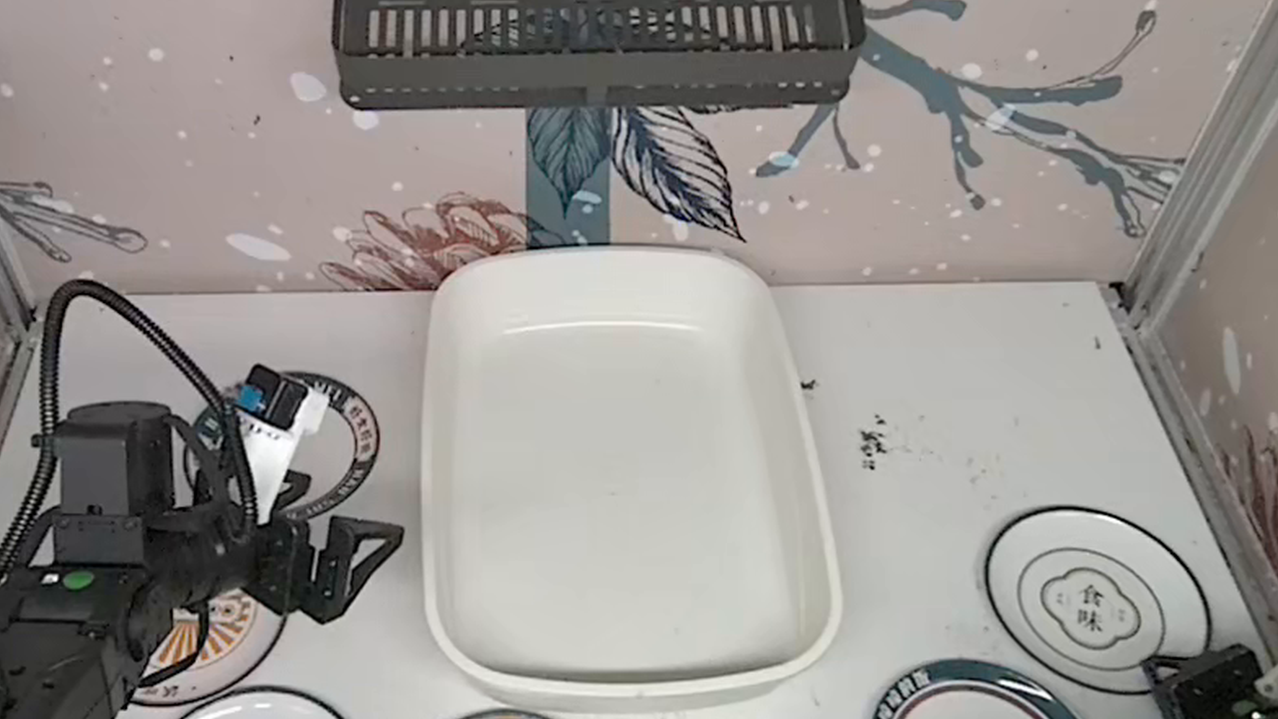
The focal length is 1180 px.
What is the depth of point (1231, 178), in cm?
112.4
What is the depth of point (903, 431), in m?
1.124
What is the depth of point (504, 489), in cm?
106.9
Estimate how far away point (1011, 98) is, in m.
1.100
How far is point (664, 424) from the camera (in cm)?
112.2
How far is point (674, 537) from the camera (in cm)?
103.5
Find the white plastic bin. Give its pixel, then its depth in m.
(628, 506), 1.058 m
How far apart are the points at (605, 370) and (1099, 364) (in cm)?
49.7
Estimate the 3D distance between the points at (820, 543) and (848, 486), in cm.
16.0
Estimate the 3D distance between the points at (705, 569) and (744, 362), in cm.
24.0
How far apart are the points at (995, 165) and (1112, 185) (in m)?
0.127
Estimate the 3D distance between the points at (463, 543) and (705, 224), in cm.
43.4
